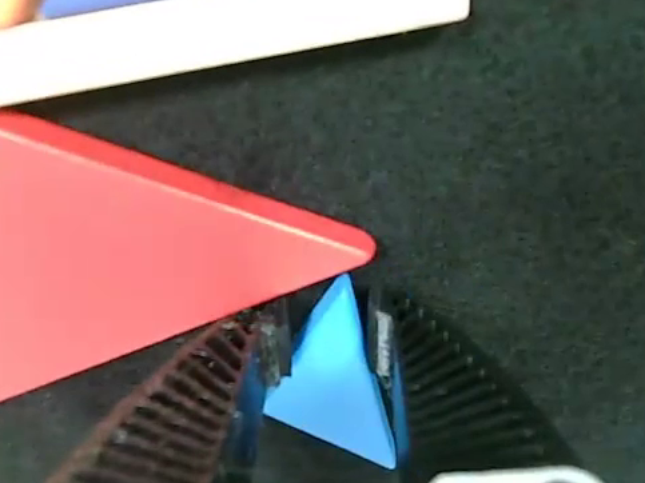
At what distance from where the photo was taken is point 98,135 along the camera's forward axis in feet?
0.349

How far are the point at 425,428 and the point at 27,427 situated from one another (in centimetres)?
9.4

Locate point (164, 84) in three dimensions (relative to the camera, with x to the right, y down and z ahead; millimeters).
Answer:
(-27, -26, 102)

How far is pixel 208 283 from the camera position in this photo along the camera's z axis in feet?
0.380

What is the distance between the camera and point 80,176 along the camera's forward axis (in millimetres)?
105

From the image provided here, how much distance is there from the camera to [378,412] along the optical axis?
5.13 inches

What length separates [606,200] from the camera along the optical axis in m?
0.114

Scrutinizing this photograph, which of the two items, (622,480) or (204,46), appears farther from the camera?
(622,480)

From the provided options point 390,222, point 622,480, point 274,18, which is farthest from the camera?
point 622,480

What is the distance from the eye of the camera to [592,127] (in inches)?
4.23

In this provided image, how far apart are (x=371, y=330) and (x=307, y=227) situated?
1.01 inches

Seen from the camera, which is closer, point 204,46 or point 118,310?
point 204,46

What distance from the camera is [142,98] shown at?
0.103m

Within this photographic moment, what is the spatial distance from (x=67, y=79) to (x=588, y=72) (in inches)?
3.38

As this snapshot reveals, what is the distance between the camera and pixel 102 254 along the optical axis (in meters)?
0.112

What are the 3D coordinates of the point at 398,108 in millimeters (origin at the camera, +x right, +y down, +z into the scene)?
(13, -23, 105)

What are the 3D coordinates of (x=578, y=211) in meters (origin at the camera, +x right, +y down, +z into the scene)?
(0.049, -0.006, 0.115)

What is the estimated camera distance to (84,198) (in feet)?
0.350

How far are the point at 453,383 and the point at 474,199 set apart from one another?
0.113 feet

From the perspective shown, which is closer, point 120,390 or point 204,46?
point 204,46

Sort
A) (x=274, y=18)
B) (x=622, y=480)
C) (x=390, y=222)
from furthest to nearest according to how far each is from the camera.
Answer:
(x=622, y=480) > (x=390, y=222) > (x=274, y=18)

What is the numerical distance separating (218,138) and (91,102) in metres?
0.022

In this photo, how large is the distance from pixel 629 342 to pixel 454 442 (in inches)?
2.48
